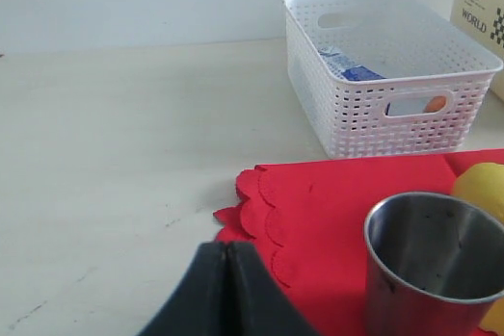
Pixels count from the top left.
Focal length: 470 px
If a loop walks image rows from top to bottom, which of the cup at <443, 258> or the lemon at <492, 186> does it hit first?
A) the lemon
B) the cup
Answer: A
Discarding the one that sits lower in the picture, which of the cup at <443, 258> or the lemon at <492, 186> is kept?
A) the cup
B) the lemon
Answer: B
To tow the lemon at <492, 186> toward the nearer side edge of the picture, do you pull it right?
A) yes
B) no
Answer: A
